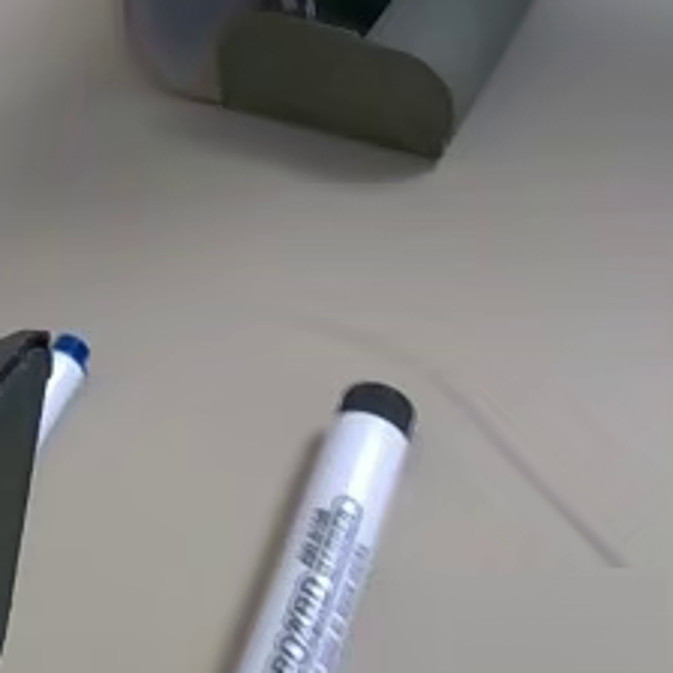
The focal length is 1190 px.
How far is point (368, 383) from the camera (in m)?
0.225
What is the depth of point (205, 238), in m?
0.268
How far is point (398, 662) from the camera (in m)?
0.198
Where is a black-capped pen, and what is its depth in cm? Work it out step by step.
Position in the image: (298, 644)
Edge pixels: (252, 619), (340, 651)
Size in pixels = sqrt((340 - 252)^2 + (651 - 619)^2) = 94 px
True size: about 1.5 cm
Distance = focal length * true size / size in pixels = 1190 * 1.5 / 94 = 19.0 cm
